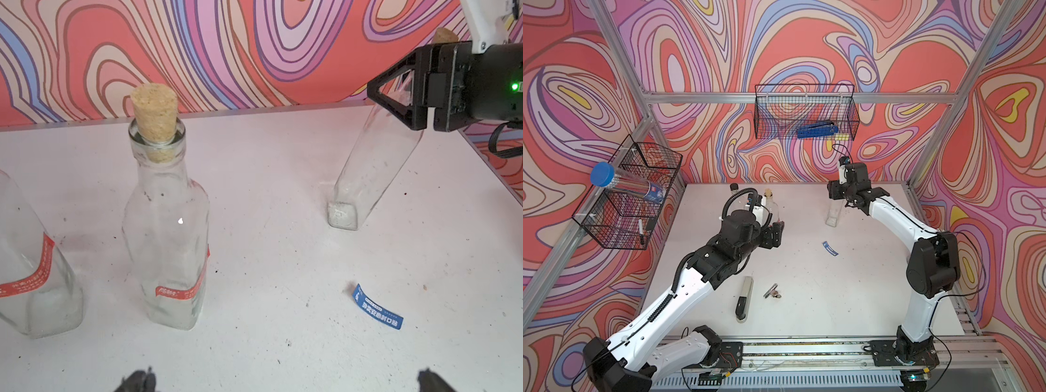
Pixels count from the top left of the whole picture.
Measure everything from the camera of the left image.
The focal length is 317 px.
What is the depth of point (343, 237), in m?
0.490
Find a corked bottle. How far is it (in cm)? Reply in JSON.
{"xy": [167, 226], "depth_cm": 21.4}
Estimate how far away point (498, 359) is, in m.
0.429
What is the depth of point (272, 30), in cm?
54.4
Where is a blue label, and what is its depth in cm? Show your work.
Pixel: (377, 313)
Opposite edges: (352, 291), (400, 327)
Span in the image = sqrt((400 - 352)^2 + (327 - 291)^2) = 60 px
True span: about 7.6 cm
Depth = focal length * true span / span in the image = 317 * 7.6 / 60 = 40.2 cm
